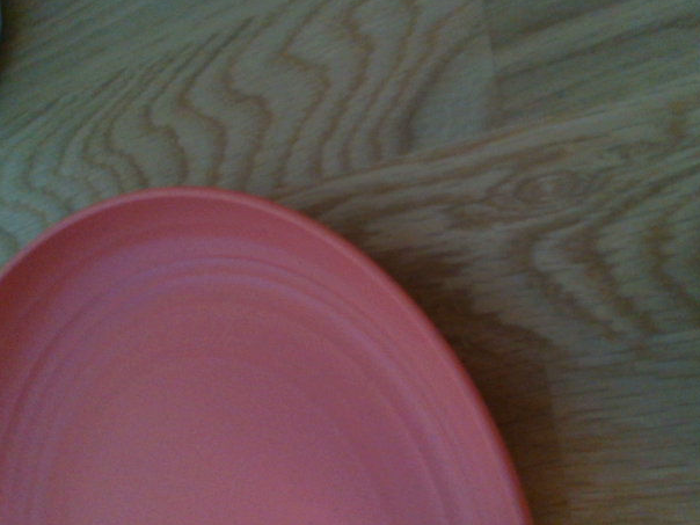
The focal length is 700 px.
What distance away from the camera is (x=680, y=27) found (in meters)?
0.148

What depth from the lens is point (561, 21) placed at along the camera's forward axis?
160 millimetres

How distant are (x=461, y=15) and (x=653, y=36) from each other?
0.145ft

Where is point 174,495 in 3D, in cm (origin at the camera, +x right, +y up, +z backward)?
(-4.7, -6.3, -19.2)

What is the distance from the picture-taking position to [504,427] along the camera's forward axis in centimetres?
15.8

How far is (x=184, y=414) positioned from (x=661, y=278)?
4.90 inches

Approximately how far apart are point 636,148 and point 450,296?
52mm

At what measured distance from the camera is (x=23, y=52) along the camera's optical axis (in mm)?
246

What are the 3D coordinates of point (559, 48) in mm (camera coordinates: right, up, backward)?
(47, 49, -160)

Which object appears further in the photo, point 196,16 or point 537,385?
point 196,16

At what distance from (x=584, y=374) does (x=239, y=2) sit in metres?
0.139

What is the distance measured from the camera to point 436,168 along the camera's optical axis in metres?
0.171

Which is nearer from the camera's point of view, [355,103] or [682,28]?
[682,28]

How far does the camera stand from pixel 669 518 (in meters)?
0.142

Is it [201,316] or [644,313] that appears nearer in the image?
[644,313]

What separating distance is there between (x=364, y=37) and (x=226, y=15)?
47 mm

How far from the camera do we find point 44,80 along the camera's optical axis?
0.787 ft

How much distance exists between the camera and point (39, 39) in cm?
24.3

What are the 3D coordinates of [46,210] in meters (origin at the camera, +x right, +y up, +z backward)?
(-0.100, 0.017, -0.233)

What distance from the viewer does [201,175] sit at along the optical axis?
0.670 feet

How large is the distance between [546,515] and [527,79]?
97 mm
